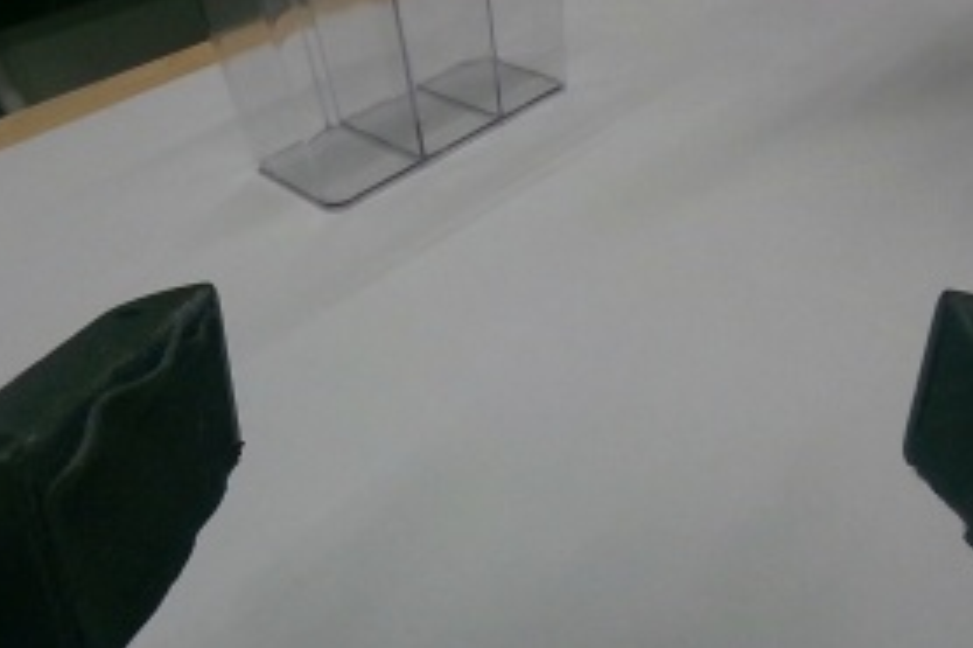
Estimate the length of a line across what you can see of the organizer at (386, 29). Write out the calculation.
Physical size ≈ 13.6 cm
Edge pixels: (225, 70), (561, 70)
Size in pixels = 561 - 225 = 336 px
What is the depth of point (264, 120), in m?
0.278
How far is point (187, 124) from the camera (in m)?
0.349
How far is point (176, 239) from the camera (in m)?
0.274
